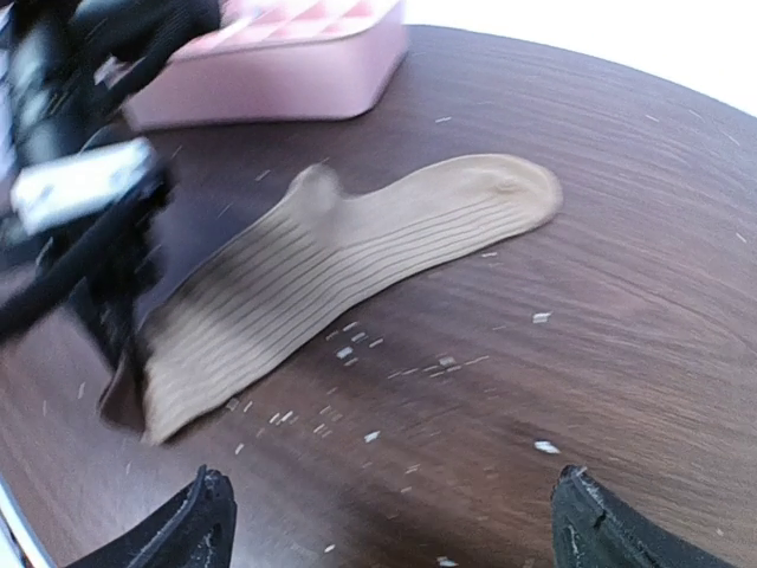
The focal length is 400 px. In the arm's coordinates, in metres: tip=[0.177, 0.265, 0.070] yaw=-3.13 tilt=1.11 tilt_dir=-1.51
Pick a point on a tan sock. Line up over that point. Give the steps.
Tan sock: at (327, 249)
Spot straight below the gripper: (406, 520)
Offset right in the picture ~ -0.042 m
Offset up in the picture ~ 0.150 m
Picture right, in the arm's axes = (cos(yaw), sin(yaw)) = (cos(-3.13), sin(-3.13)) = (-1.000, -0.012)
Picture up, in the arm's axes = (-sin(yaw), cos(yaw)) = (0.012, -1.000)
Move = offset right * picture right + offset up * picture up = -0.042 * (-1.000, -0.012) + 0.150 * (0.012, -1.000) = (0.044, -0.149) m
Target = tip + move = (0.177, 0.265) + (0.044, -0.149) = (0.221, 0.116) m
Length of the move = sqrt(0.044**2 + (-0.149)**2) = 0.155 m
Lined up before moving (within 0.02 m)? 0.155 >= 0.02, so no
